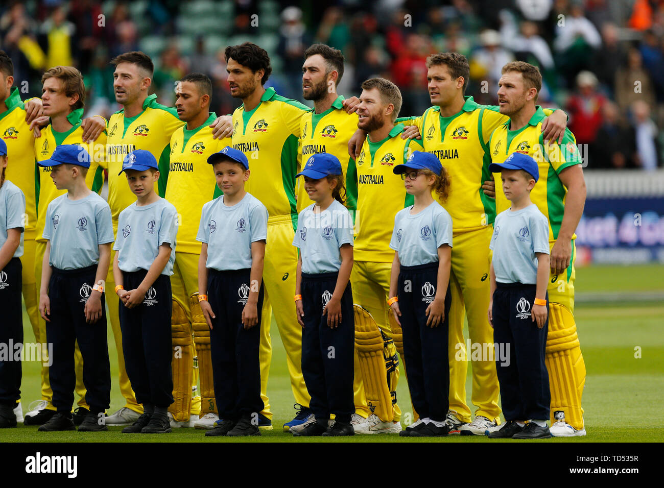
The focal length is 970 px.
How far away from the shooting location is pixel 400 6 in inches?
966

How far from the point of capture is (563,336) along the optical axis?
706 centimetres

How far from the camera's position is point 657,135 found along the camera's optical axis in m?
22.8

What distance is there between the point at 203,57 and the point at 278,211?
14.9 meters

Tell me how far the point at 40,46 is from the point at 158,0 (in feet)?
13.5

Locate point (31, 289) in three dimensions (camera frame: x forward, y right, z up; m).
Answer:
(8.41, -2.61, -0.39)

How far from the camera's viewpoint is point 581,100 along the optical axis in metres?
22.2

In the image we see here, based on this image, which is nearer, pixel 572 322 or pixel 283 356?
pixel 572 322

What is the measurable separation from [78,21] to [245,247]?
17320 mm

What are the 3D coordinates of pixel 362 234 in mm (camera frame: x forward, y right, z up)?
(7707, 242, 79)

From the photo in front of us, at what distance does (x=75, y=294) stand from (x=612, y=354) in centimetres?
702

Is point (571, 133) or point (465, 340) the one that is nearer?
point (571, 133)

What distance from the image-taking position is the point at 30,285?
842cm

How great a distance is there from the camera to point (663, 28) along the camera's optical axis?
24453 millimetres

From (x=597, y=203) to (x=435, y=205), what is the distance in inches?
573

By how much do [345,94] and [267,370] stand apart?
14.4 meters

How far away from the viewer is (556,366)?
23.2 ft

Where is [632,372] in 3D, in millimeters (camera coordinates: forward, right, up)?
(10578, 3283, -1409)

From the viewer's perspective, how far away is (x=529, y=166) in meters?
6.79

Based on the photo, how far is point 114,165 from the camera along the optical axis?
26.9 ft
